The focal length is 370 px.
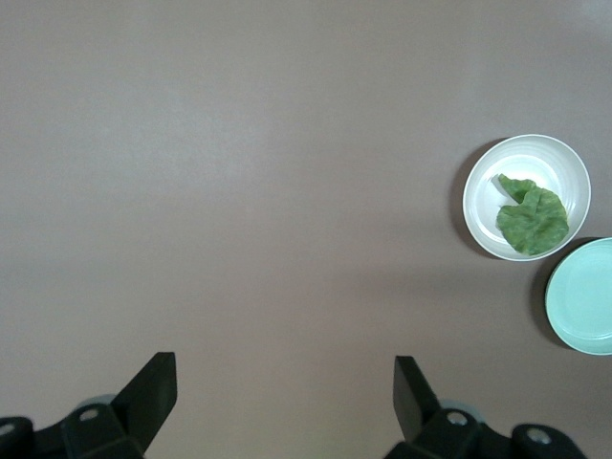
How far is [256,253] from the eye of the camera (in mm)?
615

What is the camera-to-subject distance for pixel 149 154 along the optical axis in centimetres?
59.3

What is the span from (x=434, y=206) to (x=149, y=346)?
539mm

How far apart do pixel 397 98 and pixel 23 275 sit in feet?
2.251

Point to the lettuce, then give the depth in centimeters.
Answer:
(533, 215), 58.5 centimeters

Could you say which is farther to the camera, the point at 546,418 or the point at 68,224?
the point at 546,418

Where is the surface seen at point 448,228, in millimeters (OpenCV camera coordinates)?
(227, -9, 605)

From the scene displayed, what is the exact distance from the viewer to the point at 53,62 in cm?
57.3

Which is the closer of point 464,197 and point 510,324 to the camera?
point 464,197

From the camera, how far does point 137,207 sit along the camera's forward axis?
0.606m

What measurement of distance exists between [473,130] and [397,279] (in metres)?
0.267

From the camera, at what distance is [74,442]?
0.098 meters

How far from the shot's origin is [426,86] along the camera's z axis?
572mm

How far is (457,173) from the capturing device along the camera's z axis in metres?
0.592

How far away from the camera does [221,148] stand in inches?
23.25

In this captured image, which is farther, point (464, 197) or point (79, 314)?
point (79, 314)

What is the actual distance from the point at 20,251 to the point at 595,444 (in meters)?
1.054

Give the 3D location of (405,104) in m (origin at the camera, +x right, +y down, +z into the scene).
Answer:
(0.151, -0.201, 0.577)
